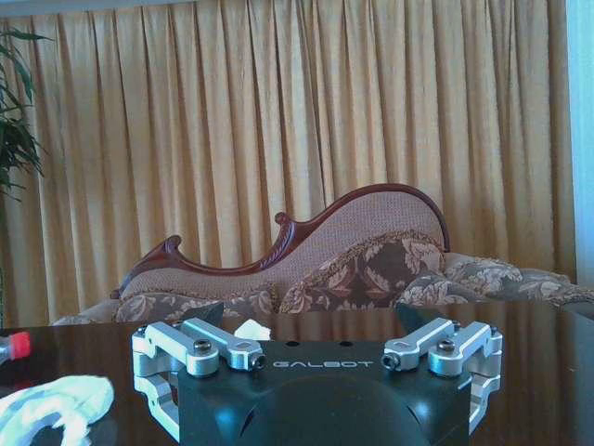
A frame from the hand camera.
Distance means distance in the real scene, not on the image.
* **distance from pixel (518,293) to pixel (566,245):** 161.0 cm
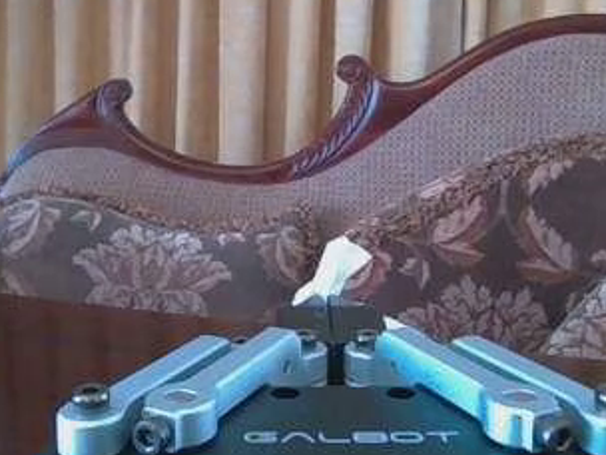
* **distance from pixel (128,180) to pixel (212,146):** 61.0 cm
